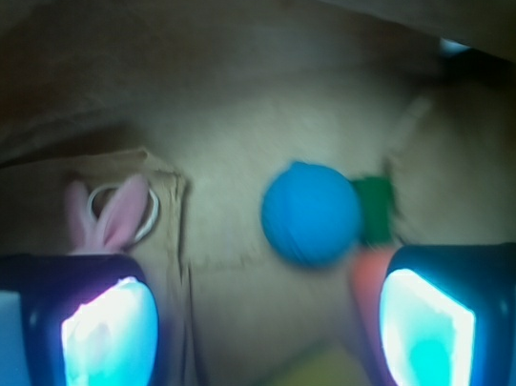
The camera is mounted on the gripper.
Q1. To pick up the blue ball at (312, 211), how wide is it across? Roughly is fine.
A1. 0.04 m

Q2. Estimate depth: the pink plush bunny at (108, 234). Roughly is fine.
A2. 0.12 m

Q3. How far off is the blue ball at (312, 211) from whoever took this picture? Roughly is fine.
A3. 0.11 m

